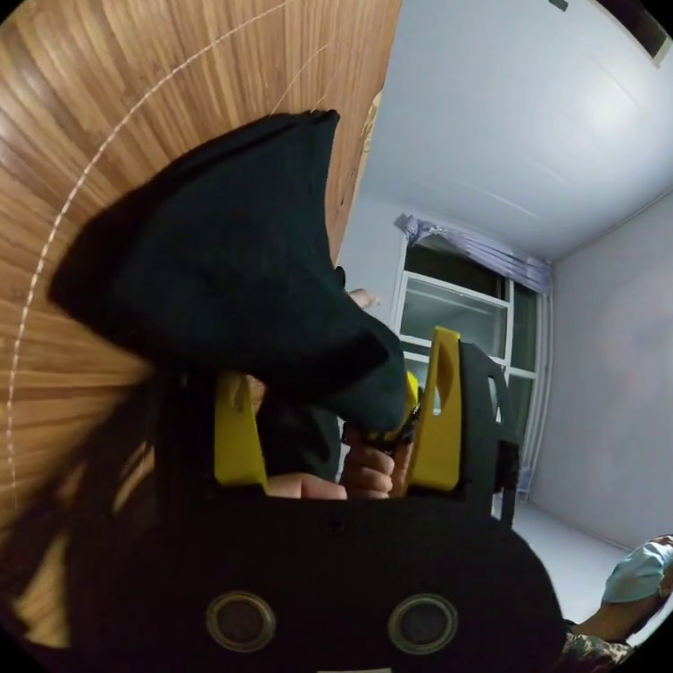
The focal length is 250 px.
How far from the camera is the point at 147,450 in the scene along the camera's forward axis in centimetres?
11.2

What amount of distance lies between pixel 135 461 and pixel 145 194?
5.15 inches

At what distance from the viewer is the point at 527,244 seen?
102.42 inches

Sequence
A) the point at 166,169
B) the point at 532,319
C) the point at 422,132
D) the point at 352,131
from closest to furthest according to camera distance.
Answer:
the point at 166,169 < the point at 352,131 < the point at 422,132 < the point at 532,319

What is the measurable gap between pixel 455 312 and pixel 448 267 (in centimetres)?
59.4

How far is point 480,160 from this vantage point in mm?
1769

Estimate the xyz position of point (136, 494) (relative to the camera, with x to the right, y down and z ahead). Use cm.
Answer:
(-11.5, 9.2, 10.0)

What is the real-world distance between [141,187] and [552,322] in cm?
402.5

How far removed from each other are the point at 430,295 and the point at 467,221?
107.1 centimetres

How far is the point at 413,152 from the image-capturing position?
1974 millimetres

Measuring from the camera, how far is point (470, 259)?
297.6 centimetres

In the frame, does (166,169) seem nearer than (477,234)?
Yes

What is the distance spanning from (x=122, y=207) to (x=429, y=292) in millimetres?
3131

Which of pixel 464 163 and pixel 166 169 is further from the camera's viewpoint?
pixel 464 163

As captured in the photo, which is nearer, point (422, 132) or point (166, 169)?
point (166, 169)

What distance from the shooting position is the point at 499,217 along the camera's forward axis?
7.864 feet

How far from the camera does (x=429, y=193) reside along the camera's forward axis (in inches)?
97.27

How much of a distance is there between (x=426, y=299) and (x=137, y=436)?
10.070 ft

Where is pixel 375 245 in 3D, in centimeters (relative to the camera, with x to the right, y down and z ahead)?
(44.5, -103.8, 273.1)

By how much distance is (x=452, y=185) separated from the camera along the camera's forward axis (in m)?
2.224

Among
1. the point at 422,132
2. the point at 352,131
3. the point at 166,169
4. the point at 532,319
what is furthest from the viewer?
the point at 532,319

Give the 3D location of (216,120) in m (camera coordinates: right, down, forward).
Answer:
(-0.059, -0.106, 0.087)

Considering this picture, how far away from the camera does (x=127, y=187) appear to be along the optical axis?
59 millimetres
